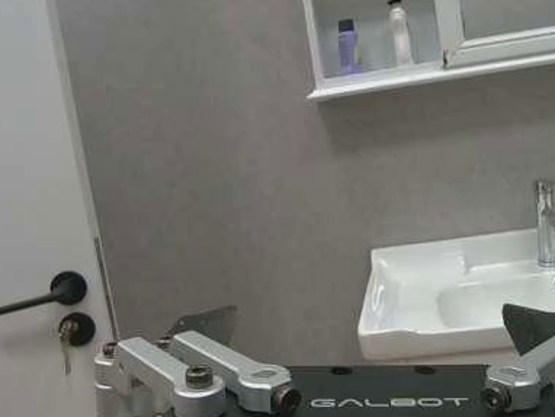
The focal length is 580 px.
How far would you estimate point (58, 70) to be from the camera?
0.816 m

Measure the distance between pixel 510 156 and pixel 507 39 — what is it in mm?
273

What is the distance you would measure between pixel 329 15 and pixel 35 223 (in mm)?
771

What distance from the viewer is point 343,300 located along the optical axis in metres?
1.391

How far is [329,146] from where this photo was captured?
1335mm

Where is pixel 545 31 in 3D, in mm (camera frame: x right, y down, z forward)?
(542, -359, 1091)

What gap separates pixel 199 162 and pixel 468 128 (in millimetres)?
643

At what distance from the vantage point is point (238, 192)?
140.5 centimetres

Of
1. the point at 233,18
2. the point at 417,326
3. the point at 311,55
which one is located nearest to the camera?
the point at 417,326

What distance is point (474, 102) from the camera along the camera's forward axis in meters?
1.245

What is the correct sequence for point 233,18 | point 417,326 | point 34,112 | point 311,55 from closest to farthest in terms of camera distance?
point 34,112
point 417,326
point 311,55
point 233,18

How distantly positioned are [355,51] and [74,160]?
63.8 centimetres

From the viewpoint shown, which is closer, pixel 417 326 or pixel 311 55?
pixel 417 326

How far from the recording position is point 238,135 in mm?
1381

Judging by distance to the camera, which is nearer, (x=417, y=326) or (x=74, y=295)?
(x=74, y=295)

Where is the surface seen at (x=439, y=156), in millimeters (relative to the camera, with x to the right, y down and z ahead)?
(373, -120, 1282)

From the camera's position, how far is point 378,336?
90.4cm

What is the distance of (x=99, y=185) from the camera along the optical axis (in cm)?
134.8

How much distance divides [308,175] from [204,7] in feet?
1.518

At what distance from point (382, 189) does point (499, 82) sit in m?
0.357

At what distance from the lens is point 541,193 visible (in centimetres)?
116.2

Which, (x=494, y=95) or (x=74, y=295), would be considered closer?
(x=74, y=295)

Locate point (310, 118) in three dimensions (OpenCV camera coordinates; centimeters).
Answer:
(7.9, -21.2, 133.5)
